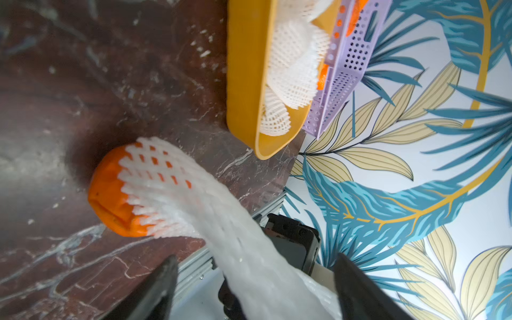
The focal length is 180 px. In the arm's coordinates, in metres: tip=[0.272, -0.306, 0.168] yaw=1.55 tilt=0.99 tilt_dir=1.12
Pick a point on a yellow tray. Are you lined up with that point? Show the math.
Yellow tray: pixel (251, 15)
Spot straight below the gripper: (115, 144)
Gap right in the image ~ 0.137 m
Gap up in the image ~ 0.069 m
Image right, in the arm's axes = (cos(yaw), sin(yaw)) = (cos(1.55), sin(1.55)) = (0.021, 1.000)
Image up, in the arm's axes = (-sin(yaw), cos(yaw)) = (-1.000, 0.021)
Move = gap right * image right + gap up * image up = 0.137 * (0.021, 1.000) + 0.069 * (-1.000, 0.021) = (-0.066, 0.138) m
New position = tip + move = (0.272, -0.306) + (-0.066, 0.138) = (0.206, -0.168) m
Distance to move = sqrt((-0.066)**2 + 0.138**2) = 0.153 m
Lined up (within 0.02 m)? 0.153 >= 0.02, so no
